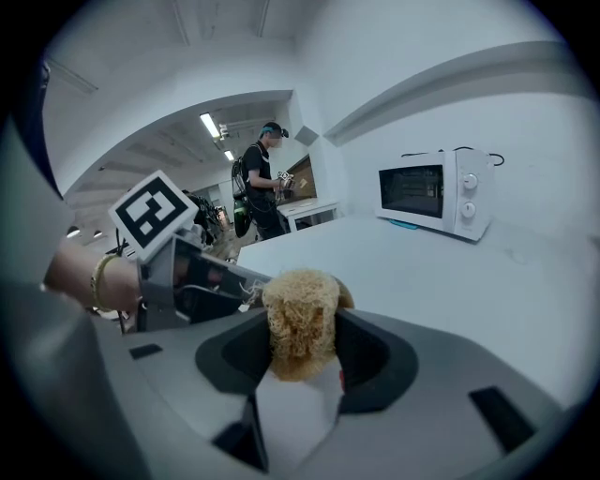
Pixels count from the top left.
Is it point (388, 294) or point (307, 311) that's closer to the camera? point (307, 311)
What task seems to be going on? A gripper is holding a tan, fibrous scrubber-like object above a table.
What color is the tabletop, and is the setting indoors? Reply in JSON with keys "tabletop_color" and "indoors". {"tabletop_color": "white", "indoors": true}
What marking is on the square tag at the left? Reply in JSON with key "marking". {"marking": "black and white fiducial pattern"}
